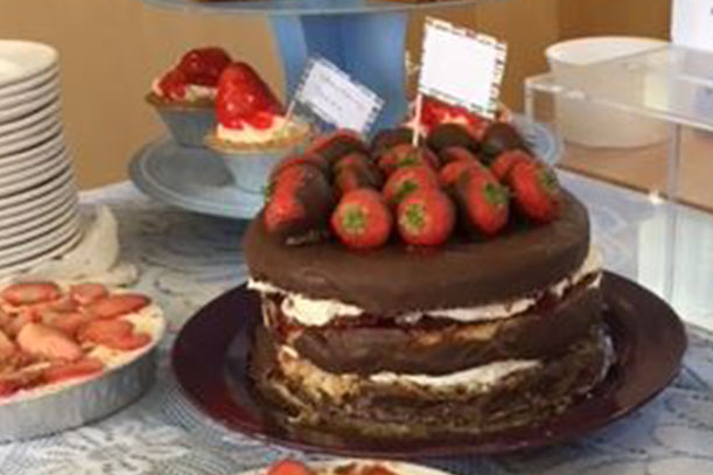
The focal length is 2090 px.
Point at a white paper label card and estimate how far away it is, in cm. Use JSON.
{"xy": [461, 67], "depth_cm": 119.3}
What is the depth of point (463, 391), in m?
1.118
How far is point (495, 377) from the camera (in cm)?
112.3
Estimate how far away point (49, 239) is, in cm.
134.9
